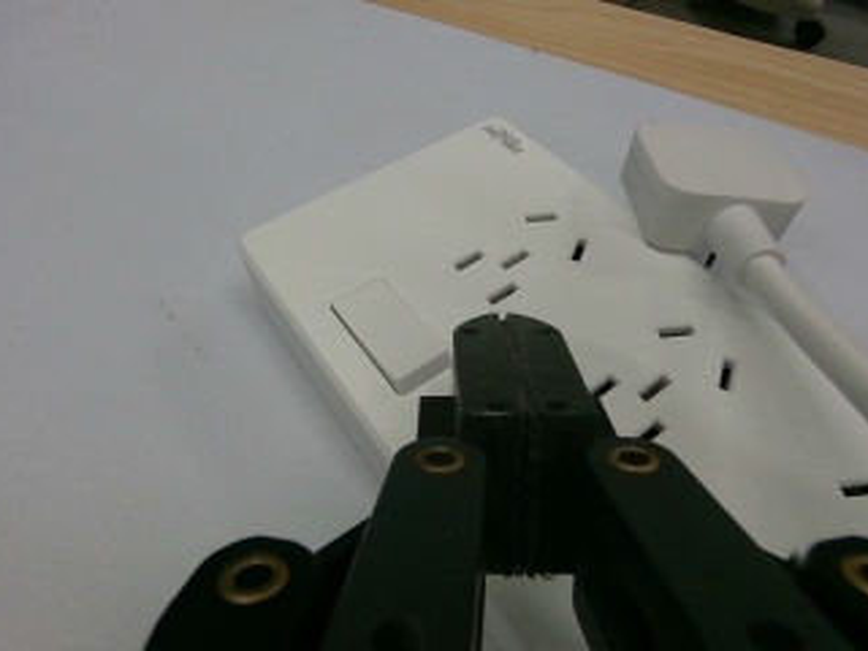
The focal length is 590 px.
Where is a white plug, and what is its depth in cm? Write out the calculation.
Position in the image: (709, 177)
Endpoints: (624, 179), (801, 205)
Size in pixels = √((801 − 624)² + (205 − 179)²) = 179 px
Real size ≈ 4.0 cm
Depth = focal length × real size / size in pixels = 590 × 4.0 / 179 = 13.2 cm
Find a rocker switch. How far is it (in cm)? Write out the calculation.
Position in the image: (389, 332)
Endpoints: (367, 352), (416, 313)
Size in pixels = √((416 − 367)² + (352 − 313)²) = 63 px
Real size ≈ 1.4 cm
Depth = focal length × real size / size in pixels = 590 × 1.4 / 63 = 13.1 cm
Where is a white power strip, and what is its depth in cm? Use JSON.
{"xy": [584, 291], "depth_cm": 13.4}
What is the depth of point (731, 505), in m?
0.104
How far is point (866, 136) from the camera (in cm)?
23.7
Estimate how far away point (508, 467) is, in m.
0.078
